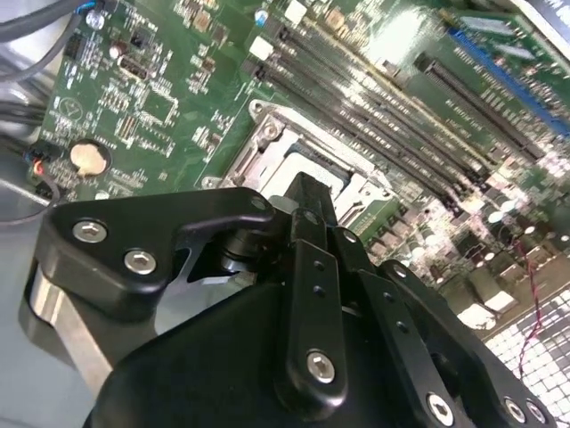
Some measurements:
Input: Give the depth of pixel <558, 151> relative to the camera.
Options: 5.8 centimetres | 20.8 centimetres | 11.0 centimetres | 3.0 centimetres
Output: 20.8 centimetres
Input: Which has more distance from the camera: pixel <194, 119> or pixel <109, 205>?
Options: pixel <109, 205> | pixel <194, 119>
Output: pixel <194, 119>
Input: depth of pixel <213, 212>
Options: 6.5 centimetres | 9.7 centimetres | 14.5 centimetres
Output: 9.7 centimetres
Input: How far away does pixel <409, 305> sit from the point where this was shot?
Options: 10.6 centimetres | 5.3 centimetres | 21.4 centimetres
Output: 10.6 centimetres
